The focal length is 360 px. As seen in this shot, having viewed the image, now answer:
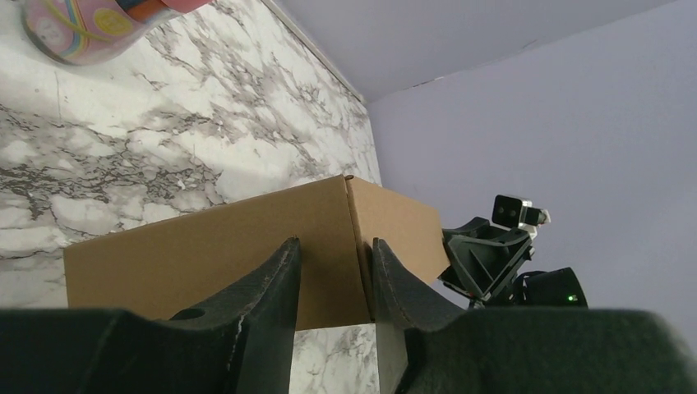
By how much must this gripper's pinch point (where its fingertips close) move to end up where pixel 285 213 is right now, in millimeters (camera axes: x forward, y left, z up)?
(3, 21, 13)

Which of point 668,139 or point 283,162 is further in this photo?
point 668,139

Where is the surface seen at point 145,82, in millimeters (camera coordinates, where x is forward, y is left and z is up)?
(286, 168, 96)

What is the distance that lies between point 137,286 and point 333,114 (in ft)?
1.868

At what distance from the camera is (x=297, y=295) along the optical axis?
0.134 metres

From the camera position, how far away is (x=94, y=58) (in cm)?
22.7

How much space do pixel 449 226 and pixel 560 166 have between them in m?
0.281

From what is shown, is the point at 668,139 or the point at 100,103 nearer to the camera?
the point at 100,103

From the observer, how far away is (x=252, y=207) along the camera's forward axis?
157 mm

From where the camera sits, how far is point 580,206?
2.517 ft

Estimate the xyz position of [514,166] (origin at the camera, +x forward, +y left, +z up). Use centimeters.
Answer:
(82.7, -37.8, 8.2)

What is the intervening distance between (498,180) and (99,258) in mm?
815

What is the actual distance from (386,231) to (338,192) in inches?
1.64

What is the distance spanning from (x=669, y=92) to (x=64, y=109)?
0.994 m

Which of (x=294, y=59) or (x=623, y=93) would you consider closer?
(x=294, y=59)

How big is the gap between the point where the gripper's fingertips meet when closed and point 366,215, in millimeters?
19

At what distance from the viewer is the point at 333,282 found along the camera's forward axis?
14.0cm

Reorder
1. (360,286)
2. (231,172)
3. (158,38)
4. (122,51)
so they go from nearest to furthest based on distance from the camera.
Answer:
(360,286) → (122,51) → (158,38) → (231,172)

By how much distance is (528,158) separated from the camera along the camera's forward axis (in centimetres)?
81.7

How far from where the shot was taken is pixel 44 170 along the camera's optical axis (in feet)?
0.673

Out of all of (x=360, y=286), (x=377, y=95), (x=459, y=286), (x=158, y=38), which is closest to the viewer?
(x=360, y=286)

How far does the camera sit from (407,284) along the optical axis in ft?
0.309

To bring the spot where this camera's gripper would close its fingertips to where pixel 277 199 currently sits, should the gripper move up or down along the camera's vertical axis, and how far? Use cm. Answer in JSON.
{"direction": "up", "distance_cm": 2.0}

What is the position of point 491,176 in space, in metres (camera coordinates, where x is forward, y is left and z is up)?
(0.844, -0.330, 0.060)

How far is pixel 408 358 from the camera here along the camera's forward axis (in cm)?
5.8

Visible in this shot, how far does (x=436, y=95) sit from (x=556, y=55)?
28.3cm

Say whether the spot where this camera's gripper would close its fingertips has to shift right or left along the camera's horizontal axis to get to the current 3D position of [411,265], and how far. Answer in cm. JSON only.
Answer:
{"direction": "right", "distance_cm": 4.2}
